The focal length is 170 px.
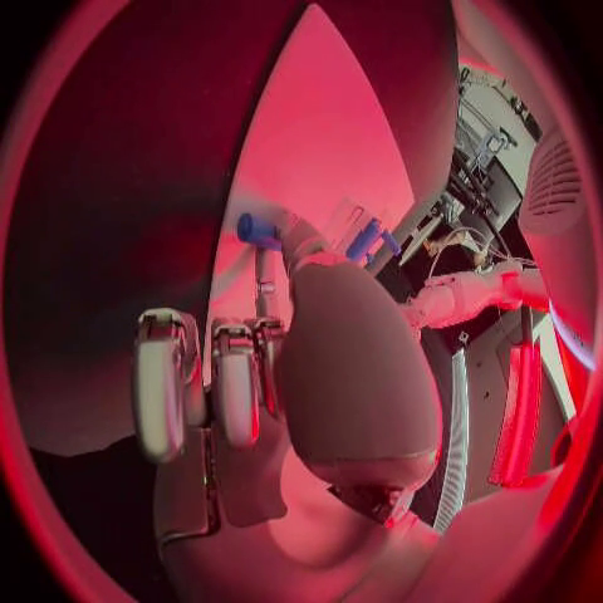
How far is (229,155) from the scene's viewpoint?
0.222ft

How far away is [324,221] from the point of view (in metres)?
0.15

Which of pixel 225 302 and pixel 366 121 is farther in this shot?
pixel 225 302

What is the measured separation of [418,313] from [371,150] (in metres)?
0.37

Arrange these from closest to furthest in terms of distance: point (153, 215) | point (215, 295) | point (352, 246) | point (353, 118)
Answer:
point (153, 215) < point (353, 118) < point (215, 295) < point (352, 246)

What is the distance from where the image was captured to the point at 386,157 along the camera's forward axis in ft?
0.43

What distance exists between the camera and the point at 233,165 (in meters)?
0.07

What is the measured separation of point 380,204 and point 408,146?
7.4cm

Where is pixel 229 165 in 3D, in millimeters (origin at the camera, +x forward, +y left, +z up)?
(72, 35, 56)

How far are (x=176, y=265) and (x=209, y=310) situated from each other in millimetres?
55

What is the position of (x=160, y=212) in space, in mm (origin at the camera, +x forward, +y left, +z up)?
(64, 69, 36)

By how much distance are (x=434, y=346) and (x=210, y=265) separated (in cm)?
274.7

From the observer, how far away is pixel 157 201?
60 mm

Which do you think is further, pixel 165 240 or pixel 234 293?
pixel 234 293

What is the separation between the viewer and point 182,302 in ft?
0.38

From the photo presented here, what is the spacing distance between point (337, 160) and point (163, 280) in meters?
0.14

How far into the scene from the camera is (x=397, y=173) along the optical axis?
0.551 ft

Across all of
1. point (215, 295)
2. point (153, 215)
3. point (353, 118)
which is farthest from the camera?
point (215, 295)

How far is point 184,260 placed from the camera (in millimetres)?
93

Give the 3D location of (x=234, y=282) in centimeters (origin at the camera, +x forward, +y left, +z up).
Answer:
(13.5, 5.2, 1.3)

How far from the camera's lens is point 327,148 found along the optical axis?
0.305 feet

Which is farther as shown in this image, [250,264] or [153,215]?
[250,264]

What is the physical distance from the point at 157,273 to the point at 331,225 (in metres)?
0.15
